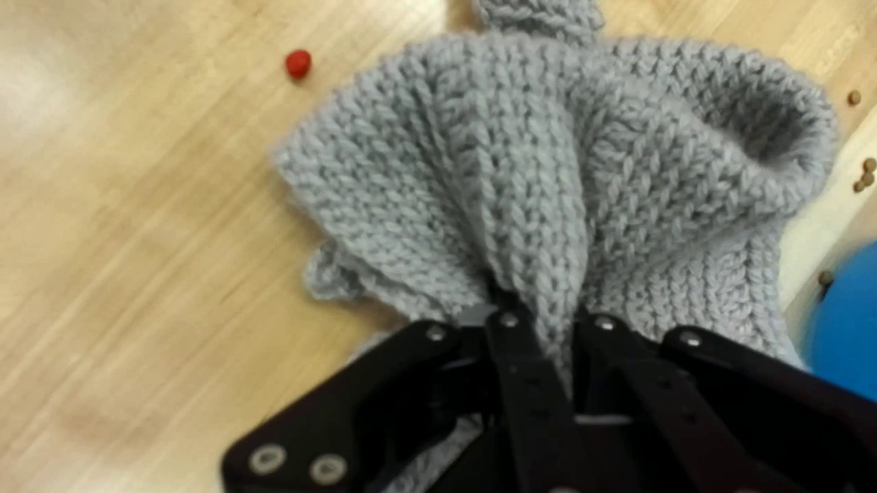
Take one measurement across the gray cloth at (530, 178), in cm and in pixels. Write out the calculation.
True span ≈ 14.9 cm
Opposite edges: (317, 111), (778, 256)
Span in pixels = sqrt((778 - 317)^2 + (256 - 111)^2) = 483 px
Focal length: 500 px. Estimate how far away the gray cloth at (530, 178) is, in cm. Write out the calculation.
Distance from the camera = focal length * true span / span in pixels = 500 * 14.9 / 483 = 15.4 cm
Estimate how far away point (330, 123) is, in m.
0.134
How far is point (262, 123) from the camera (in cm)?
14.8
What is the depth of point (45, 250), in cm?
13.6
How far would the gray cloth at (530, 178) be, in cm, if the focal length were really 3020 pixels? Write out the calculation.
Distance from the camera = focal length * true span / span in pixels = 3020 * 14.9 / 483 = 93.2 cm
